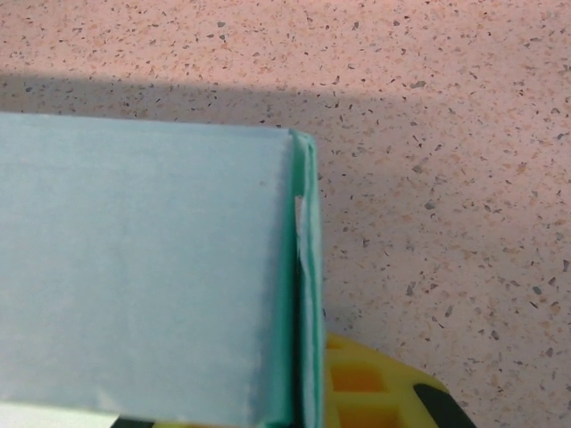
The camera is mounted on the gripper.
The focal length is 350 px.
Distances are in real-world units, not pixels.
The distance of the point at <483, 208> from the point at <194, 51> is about 16.0 cm.
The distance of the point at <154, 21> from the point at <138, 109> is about 5.7 cm.
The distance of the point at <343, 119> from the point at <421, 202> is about 5.2 cm.
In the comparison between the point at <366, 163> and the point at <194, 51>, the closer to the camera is the point at <366, 163>.
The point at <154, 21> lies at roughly 19.3 cm from the camera.
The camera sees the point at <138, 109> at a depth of 17.6 cm.
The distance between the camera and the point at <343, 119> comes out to 16.3 cm.
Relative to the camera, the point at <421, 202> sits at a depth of 14.8 cm.
